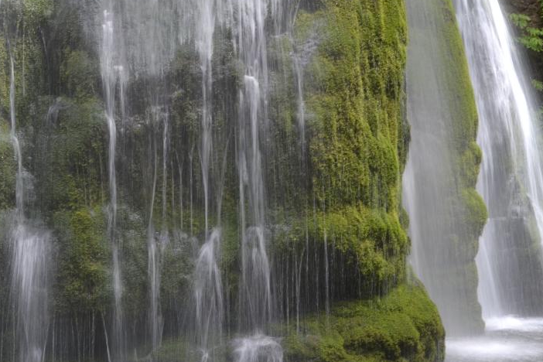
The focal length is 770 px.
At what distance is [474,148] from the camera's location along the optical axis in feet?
27.8

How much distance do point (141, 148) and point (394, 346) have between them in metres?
2.57

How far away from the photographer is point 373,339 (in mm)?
5971

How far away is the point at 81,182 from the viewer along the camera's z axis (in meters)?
6.25

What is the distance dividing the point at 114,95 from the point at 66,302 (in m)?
1.75

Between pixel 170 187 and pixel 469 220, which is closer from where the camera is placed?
pixel 170 187

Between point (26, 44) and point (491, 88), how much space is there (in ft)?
19.7

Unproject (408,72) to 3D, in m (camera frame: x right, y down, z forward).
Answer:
(1.49, -1.18, 8.52)

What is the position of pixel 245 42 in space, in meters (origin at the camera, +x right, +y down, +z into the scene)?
(-0.22, -1.15, 6.39)

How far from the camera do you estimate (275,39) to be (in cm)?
642

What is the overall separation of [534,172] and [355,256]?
253 inches

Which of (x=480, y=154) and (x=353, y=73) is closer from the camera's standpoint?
(x=353, y=73)

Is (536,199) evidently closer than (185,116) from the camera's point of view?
No

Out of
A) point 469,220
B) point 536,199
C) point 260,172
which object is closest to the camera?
point 260,172

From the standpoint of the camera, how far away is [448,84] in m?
8.53

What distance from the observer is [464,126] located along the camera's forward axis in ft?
27.9

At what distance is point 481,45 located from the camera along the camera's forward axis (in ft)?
32.9

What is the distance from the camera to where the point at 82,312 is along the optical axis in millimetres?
6048

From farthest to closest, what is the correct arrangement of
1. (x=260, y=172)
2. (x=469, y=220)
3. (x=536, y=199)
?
1. (x=536, y=199)
2. (x=469, y=220)
3. (x=260, y=172)

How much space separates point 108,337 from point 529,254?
5.81 metres

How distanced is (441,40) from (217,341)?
452 centimetres

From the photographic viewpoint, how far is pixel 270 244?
6.12 metres

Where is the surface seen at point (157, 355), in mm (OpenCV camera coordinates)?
(-895, 1368, 5942)
